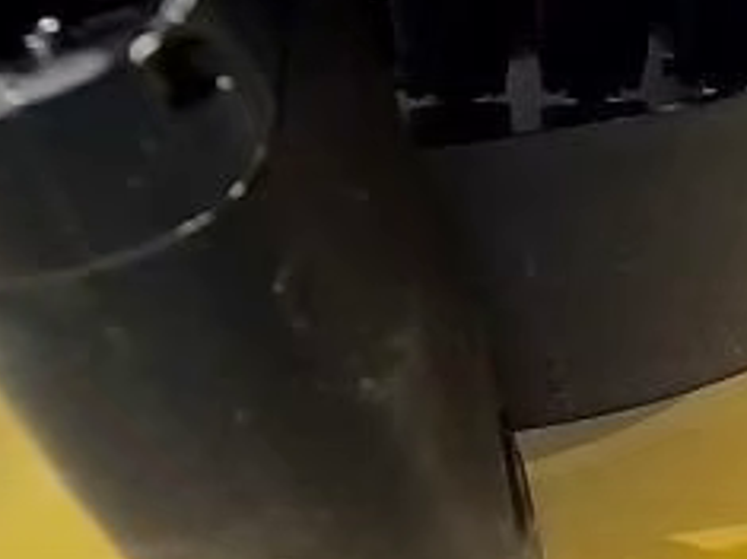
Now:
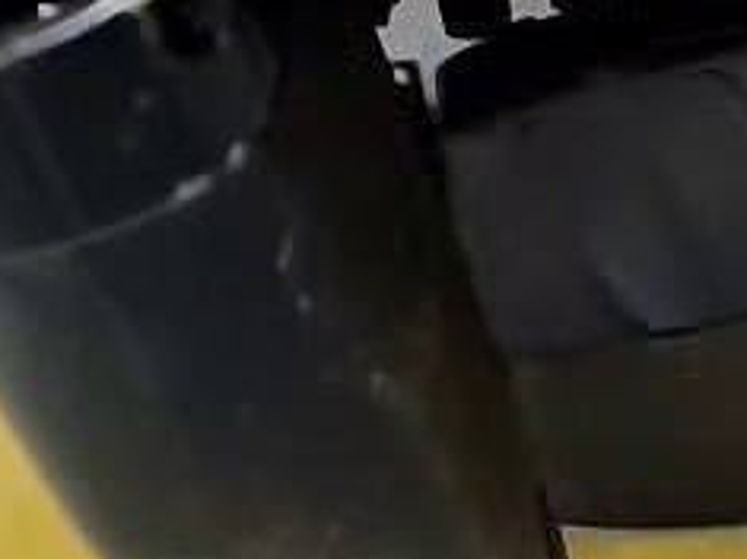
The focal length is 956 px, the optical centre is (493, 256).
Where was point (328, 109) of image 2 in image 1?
on the gripper
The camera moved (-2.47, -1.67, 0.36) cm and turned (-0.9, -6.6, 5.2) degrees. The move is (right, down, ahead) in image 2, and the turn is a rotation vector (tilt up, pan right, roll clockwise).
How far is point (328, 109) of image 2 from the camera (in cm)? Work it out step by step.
Same point in image 1: it moves with the camera, so can't triangulate
Depth: about 6.1 cm
